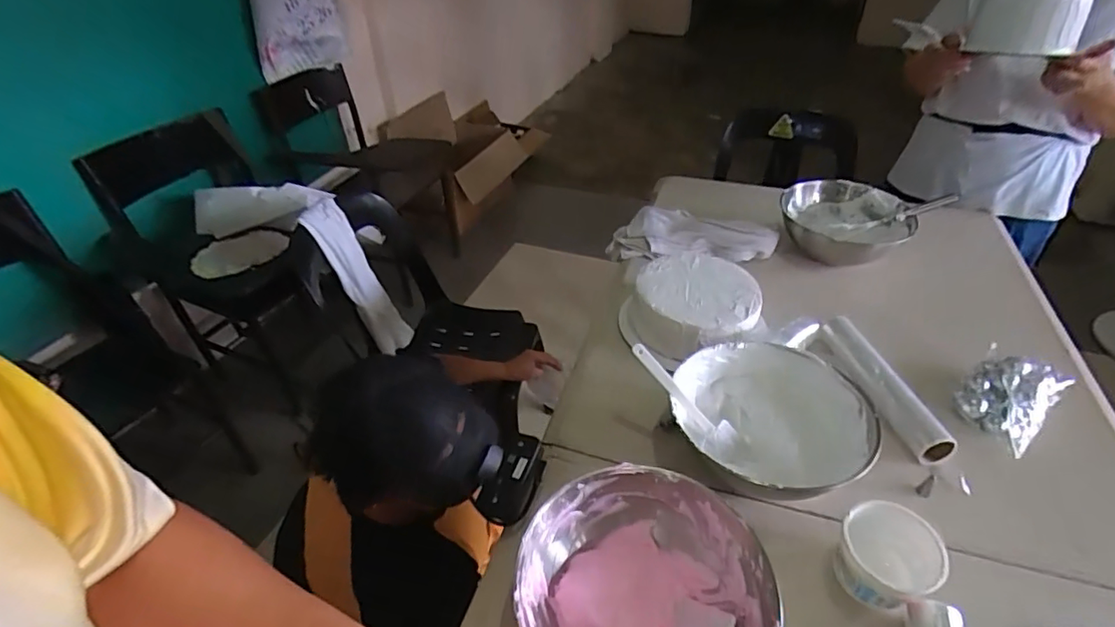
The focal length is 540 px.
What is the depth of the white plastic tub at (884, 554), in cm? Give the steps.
Edges: (832, 559), (949, 559)
True size ≈ 12.1 cm
Apparent size = 949 − 832 = 117 px
Depth = focal length × true size ÷ apparent size = 540 × 12.1 ÷ 117 = 55.8 cm
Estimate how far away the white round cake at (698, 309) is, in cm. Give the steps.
Edges: (622, 307), (762, 307)
True size ≈ 22.6 cm
Apparent size = 762 − 622 = 140 px
Depth = focal length × true size ÷ apparent size = 540 × 22.6 ÷ 140 = 87.2 cm
